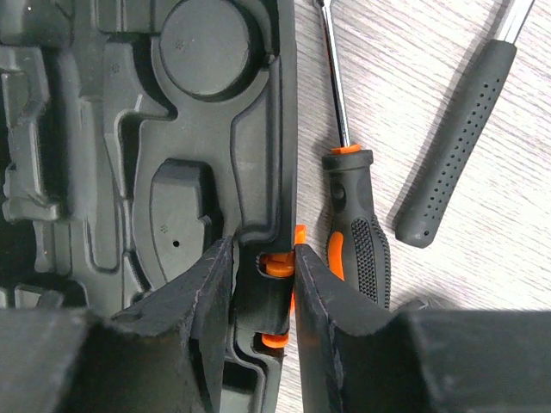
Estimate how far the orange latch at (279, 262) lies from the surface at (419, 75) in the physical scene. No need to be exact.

5 inches

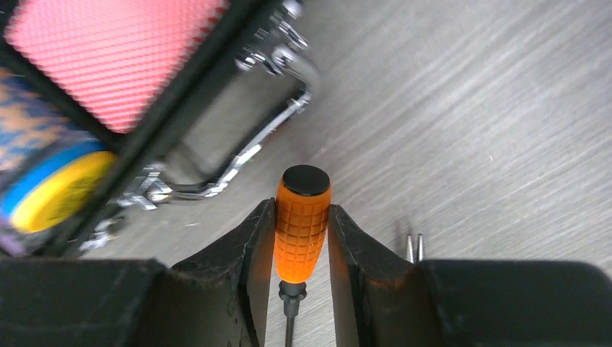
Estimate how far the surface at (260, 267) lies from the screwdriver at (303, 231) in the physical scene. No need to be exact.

2 inches

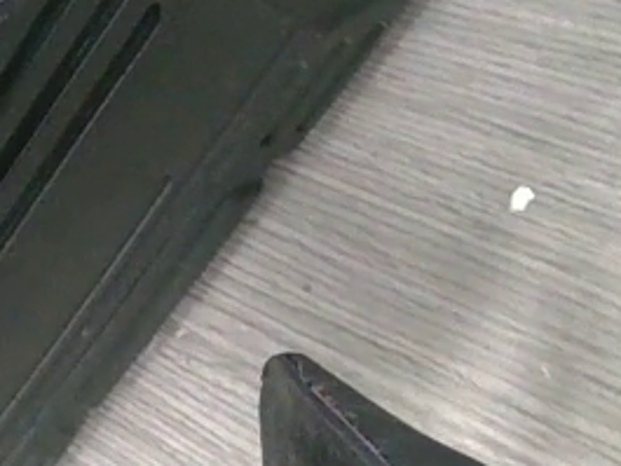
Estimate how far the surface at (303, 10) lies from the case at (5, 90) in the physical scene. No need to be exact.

3 inches

